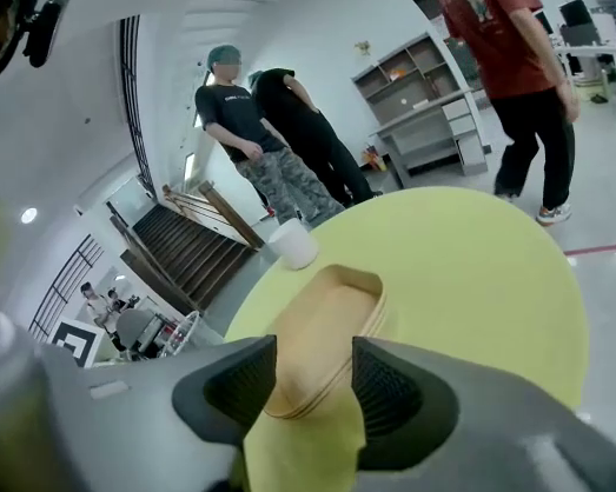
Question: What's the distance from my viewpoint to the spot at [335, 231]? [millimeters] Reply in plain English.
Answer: The z-distance from the camera to the spot at [335, 231] is 437 millimeters.

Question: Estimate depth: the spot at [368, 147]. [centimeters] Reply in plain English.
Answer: In camera coordinates, the spot at [368, 147] has a depth of 184.4 centimeters.

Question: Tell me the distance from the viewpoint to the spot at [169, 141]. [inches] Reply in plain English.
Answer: From the viewpoint of this photo, the spot at [169, 141] is 95.0 inches away.

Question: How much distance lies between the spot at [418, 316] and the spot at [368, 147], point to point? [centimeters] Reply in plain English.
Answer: A string stretched from the spot at [418, 316] to the spot at [368, 147] would measure 216.3 centimeters.

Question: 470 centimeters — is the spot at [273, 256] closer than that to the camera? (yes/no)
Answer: yes

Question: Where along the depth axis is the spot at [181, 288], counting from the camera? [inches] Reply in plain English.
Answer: The distance from the camera to the spot at [181, 288] is 93.0 inches.

